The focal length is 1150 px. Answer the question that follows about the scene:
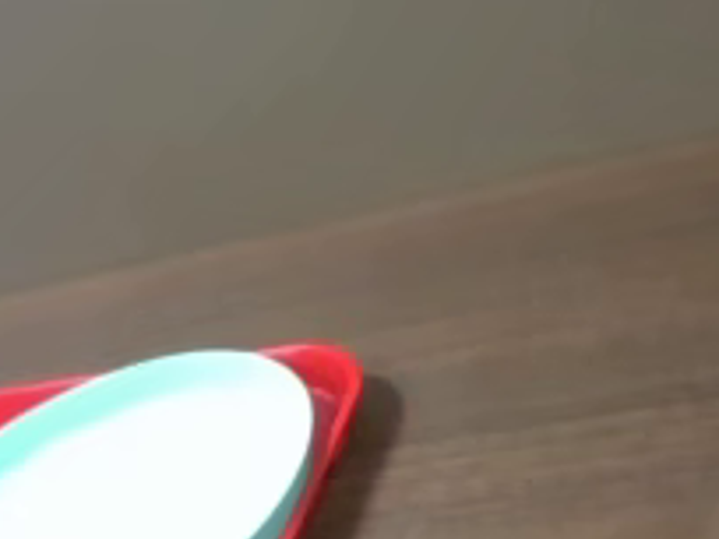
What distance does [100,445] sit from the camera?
524 millimetres

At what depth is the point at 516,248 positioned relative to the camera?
555 millimetres

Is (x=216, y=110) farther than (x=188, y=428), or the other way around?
(x=216, y=110)

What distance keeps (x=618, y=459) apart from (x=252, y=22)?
1.092 feet

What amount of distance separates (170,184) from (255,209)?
0.167 ft

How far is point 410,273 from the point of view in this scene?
0.573m

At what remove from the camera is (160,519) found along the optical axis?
461 millimetres

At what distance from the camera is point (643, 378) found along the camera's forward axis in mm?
428

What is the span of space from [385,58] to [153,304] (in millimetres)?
189

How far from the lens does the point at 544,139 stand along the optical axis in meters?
0.613

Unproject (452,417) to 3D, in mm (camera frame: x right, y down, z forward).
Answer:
(38, 58, 453)

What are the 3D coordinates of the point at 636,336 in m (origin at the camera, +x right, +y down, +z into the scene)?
(0.112, 0.027, 0.454)

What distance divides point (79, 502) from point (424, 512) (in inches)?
6.31

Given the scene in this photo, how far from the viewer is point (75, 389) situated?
1.800 ft

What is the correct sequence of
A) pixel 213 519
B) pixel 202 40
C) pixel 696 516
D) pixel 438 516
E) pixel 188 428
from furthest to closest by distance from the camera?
pixel 202 40
pixel 188 428
pixel 213 519
pixel 438 516
pixel 696 516

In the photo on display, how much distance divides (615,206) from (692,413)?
7.07 inches

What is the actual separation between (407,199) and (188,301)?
13.2 centimetres

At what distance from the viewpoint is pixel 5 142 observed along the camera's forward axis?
27.31 inches

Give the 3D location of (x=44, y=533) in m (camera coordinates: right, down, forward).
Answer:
(-0.123, 0.104, 0.483)

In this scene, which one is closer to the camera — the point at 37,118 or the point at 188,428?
the point at 188,428

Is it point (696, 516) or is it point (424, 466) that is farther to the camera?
point (424, 466)

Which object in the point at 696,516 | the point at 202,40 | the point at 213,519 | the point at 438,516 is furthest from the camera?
the point at 202,40

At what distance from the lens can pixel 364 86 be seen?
0.622 m
